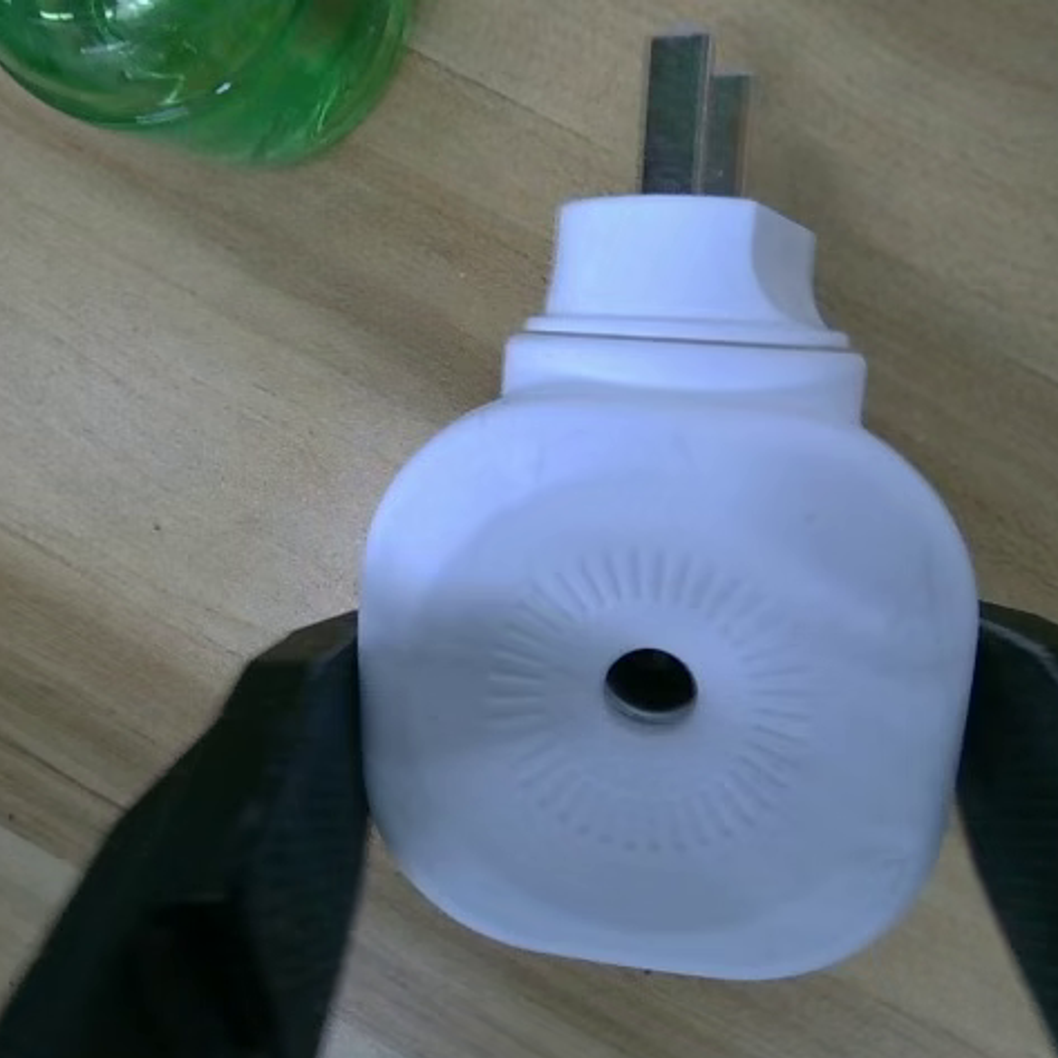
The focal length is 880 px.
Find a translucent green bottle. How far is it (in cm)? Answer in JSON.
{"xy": [235, 79], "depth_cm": 9.6}
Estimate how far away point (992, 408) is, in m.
0.105
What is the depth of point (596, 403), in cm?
7.6
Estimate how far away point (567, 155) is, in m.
0.109
